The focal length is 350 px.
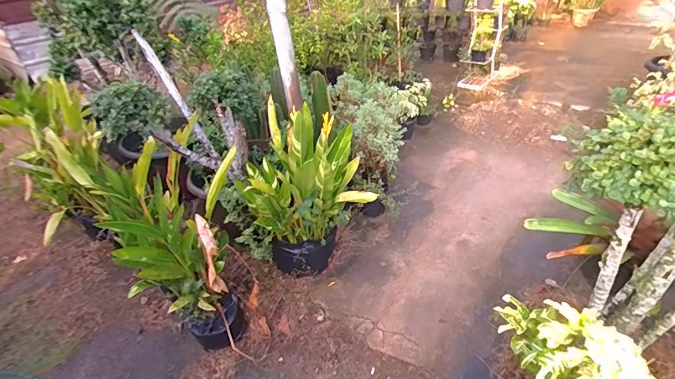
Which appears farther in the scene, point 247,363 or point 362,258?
point 362,258

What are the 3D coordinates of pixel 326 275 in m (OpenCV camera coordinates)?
(-0.060, 0.482, 1.978)

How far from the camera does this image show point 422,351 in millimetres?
1570

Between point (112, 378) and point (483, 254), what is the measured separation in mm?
1966

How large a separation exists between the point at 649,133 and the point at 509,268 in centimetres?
126.4

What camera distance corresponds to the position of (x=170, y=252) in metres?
1.52

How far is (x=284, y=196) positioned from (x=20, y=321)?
1659 mm

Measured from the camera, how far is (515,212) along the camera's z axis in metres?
2.26

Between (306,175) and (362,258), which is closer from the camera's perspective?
(306,175)

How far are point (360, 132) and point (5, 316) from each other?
7.441 ft

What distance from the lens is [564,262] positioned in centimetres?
183.4

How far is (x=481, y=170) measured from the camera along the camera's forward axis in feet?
8.85

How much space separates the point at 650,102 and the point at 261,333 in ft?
7.76

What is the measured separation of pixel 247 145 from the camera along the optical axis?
218.3cm

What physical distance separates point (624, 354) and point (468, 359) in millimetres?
782

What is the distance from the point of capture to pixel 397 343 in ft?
5.27

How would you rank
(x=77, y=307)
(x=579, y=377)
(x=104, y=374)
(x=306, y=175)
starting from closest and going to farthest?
(x=579, y=377), (x=306, y=175), (x=104, y=374), (x=77, y=307)

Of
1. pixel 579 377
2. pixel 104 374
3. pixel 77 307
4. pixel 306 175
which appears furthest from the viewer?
pixel 77 307

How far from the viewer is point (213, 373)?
165.3 centimetres

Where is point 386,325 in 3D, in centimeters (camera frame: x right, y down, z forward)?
(23.5, 65.5, 169.4)

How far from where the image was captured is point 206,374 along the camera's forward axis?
165.0cm

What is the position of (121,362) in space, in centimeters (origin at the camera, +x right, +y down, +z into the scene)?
(-106.4, 85.2, 173.9)

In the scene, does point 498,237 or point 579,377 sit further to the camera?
point 498,237
